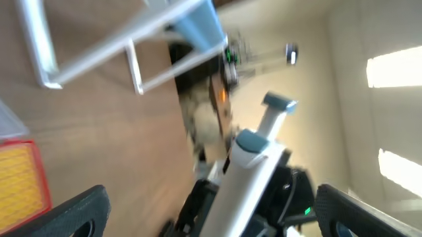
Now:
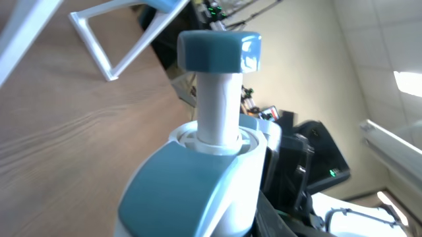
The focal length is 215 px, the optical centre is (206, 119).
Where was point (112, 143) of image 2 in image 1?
[126, 145]
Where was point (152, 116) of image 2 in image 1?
[160, 132]
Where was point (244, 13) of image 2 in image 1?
[256, 64]
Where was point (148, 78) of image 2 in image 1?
[165, 99]
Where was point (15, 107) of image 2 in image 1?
[71, 95]
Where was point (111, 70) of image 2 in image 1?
[140, 84]
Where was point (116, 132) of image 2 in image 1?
[131, 137]
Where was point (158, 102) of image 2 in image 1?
[167, 122]
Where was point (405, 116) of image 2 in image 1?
[384, 196]
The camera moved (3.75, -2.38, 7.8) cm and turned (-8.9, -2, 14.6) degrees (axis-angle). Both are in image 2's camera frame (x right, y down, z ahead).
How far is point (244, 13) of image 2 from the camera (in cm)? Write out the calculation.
Same point in image 1: (256, 64)
Lens distortion: small
Corrected for the turn = (256, 64) rotated by (8.9, 2, -14.6) degrees = (246, 14)
Shift in x = 246 - 244 = 2 px, too small to triangulate
Depth by eye ≈ 313.1 cm
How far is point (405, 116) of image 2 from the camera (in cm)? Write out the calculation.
Same point in image 1: (384, 196)
Lens distortion: small
Corrected for the turn = (384, 196) rotated by (8.9, 2, -14.6) degrees = (402, 115)
Shift in x = 402 - 405 = -3 px, too small to triangulate
Depth by eye ≈ 289.1 cm
